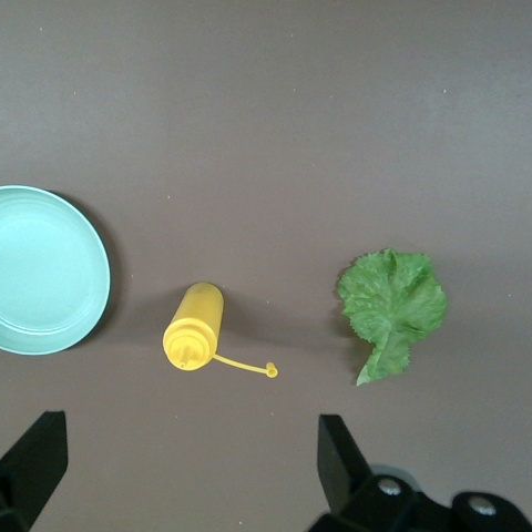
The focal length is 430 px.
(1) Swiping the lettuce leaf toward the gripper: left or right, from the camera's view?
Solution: left
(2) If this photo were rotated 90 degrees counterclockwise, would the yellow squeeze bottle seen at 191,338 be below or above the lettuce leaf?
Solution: below
